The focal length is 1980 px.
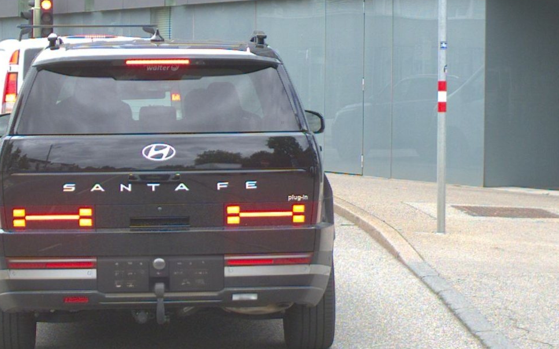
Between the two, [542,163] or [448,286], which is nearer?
[448,286]

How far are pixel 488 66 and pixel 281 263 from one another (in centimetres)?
1798

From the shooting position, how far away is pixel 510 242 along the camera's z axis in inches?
677

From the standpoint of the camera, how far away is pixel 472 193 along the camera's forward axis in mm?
24258

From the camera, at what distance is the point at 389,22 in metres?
29.8

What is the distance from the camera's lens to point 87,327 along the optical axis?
34.7ft

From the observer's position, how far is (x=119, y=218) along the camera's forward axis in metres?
9.73

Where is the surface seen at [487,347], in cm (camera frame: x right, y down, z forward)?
(118, 98, 1130)

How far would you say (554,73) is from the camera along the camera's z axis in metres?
27.4

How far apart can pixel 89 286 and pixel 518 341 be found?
2806 millimetres

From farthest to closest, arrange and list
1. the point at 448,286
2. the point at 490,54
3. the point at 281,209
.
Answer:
1. the point at 490,54
2. the point at 448,286
3. the point at 281,209

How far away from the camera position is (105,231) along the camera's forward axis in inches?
388

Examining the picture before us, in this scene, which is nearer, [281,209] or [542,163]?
[281,209]

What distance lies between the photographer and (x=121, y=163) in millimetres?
9775

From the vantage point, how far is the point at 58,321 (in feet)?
34.5

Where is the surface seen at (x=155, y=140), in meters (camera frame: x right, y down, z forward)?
(-0.61, -0.17, 9.78)

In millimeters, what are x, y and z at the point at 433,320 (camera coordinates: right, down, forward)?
(962, 908, 12433)

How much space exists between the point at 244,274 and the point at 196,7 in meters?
26.6

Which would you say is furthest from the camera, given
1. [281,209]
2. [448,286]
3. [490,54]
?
[490,54]

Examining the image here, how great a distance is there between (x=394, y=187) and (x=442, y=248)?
836cm

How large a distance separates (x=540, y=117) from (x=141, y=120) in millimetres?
16161

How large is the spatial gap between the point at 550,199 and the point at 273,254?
46.8 ft
